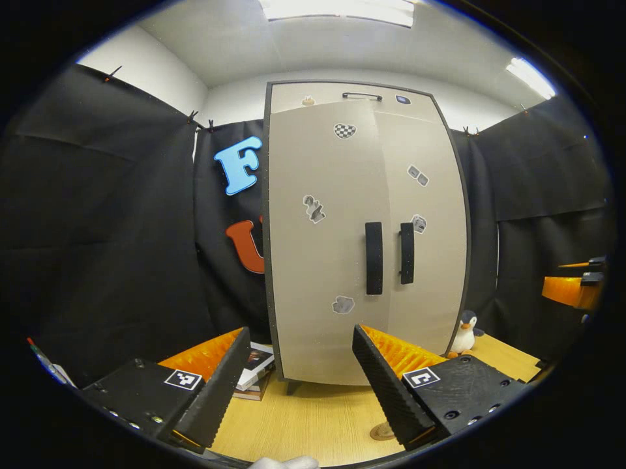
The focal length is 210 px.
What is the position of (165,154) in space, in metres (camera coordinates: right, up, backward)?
(-0.683, 0.432, -0.743)

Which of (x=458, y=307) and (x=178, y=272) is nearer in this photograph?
(x=458, y=307)

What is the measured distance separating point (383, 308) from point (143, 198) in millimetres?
946

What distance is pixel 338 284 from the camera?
1.386ft

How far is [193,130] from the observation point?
91.6 cm

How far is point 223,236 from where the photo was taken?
1.055m

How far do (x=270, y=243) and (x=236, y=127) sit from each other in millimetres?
980

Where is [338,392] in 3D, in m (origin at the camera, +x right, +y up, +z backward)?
(0.086, -0.570, -0.486)

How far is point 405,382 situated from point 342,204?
382 millimetres

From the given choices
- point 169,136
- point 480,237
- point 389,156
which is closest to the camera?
point 389,156

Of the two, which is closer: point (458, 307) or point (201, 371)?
point (201, 371)

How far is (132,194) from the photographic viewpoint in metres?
0.586

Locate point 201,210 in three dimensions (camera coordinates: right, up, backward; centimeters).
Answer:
(-60.1, 15.4, -102.7)

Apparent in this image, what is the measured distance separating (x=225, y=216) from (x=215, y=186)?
0.201 m

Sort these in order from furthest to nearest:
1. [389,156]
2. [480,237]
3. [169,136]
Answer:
1. [480,237]
2. [169,136]
3. [389,156]

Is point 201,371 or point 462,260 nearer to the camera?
point 201,371

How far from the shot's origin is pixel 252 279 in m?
1.081

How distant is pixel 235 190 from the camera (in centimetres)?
104.9

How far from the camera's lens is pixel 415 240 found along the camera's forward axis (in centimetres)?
42.8

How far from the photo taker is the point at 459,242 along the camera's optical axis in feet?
1.435

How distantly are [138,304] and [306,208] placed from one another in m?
0.797

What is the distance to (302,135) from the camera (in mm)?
428

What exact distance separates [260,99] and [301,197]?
59.50 inches
